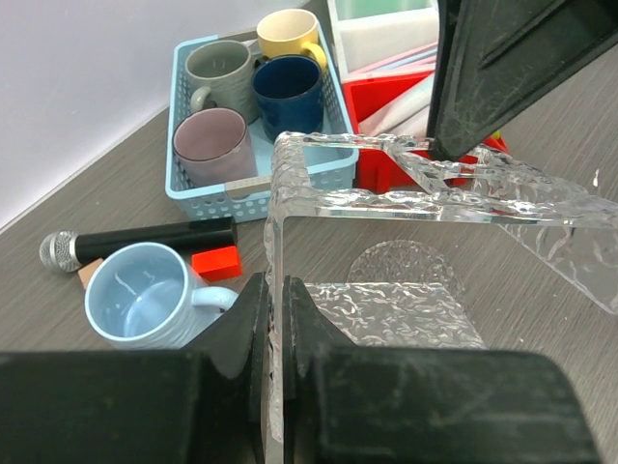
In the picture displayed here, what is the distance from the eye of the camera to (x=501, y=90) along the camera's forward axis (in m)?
0.168

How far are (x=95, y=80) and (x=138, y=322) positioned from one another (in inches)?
14.35

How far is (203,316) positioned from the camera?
1.177 ft

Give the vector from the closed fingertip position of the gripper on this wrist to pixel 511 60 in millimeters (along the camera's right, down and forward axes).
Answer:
(91, -85, 17)

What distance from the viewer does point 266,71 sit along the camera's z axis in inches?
20.98

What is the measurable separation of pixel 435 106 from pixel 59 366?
0.206m

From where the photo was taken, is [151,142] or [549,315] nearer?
[549,315]

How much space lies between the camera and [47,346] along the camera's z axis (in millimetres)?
437

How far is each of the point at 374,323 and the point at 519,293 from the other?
0.300m

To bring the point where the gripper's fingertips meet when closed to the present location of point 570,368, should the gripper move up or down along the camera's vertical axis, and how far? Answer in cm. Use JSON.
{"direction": "down", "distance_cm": 10.3}

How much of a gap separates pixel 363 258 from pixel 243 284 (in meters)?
0.135

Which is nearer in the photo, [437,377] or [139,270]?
[437,377]

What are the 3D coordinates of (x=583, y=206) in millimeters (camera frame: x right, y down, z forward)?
(75, -7, 119)

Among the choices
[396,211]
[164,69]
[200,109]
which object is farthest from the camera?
[164,69]

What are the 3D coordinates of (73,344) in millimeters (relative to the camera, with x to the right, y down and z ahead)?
(-257, 123, 437)

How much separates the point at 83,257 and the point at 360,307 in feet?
1.267

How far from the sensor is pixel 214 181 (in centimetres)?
47.2

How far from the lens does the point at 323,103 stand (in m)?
0.538

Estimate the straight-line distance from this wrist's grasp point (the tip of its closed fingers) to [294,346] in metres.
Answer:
0.066

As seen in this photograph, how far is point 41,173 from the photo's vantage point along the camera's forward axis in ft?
1.847

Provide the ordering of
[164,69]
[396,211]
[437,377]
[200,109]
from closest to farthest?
[437,377] < [396,211] < [200,109] < [164,69]

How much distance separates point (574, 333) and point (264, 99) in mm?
405

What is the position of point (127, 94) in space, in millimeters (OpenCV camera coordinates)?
(-273, -207, 609)

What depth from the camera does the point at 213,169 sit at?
1.504 ft

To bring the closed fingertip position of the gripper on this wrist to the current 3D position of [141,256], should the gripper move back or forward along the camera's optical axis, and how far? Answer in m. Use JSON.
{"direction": "forward", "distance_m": 0.223}

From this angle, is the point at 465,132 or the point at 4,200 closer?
the point at 465,132

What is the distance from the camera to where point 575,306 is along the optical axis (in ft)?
1.361
